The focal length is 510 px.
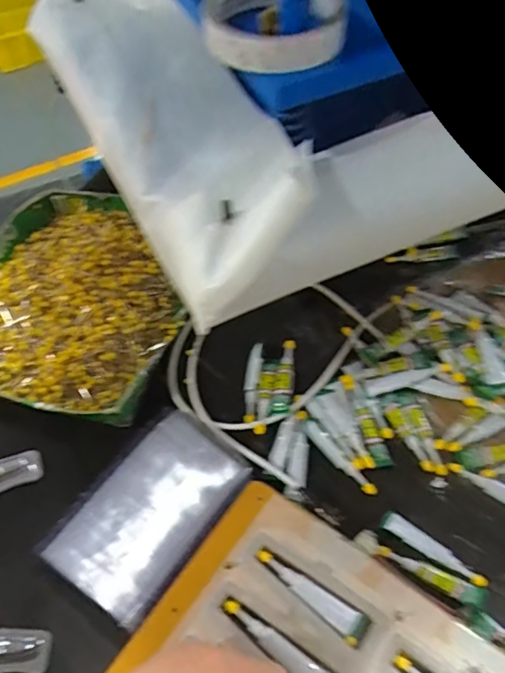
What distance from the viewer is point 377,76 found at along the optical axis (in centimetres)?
34.3

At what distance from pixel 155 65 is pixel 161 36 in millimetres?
30

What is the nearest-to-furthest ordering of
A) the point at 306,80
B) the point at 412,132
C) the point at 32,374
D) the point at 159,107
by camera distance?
the point at 306,80 → the point at 412,132 → the point at 159,107 → the point at 32,374

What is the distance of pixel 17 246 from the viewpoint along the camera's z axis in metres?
0.55

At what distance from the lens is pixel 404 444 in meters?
0.45

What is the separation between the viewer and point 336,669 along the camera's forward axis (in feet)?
1.08

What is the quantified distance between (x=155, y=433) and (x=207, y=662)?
0.20 m

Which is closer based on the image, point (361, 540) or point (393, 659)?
point (393, 659)

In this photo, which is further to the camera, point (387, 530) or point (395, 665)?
point (387, 530)

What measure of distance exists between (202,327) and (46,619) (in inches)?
10.09

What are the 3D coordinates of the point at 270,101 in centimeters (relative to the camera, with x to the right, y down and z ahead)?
(1.2, -14.8, 32.8)

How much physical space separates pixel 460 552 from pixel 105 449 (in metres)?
0.30

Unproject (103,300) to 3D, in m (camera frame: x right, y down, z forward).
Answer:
(-0.143, -0.034, 0.498)

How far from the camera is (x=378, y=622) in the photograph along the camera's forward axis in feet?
1.12

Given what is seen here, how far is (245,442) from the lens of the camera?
0.46 m

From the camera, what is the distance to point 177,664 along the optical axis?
0.28 metres

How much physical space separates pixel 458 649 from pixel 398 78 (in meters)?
0.38

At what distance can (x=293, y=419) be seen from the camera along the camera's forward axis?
1.496 ft

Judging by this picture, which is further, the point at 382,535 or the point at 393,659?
the point at 382,535

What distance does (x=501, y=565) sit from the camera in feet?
1.28

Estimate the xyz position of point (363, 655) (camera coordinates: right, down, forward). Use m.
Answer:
(0.074, 0.212, 0.332)

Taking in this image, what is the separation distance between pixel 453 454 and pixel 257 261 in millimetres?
254

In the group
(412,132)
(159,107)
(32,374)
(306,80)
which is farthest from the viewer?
(32,374)
